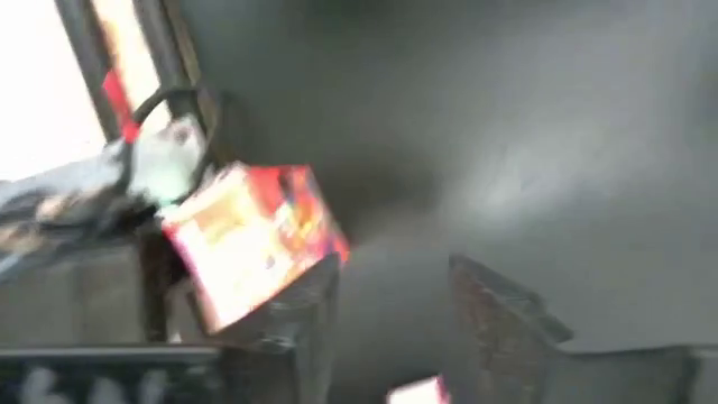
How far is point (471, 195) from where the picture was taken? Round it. Around 27 cm.
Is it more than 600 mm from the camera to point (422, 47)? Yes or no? No.
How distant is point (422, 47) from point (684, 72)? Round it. That's roughly 18 cm.
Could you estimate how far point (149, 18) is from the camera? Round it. 25 cm from the camera.
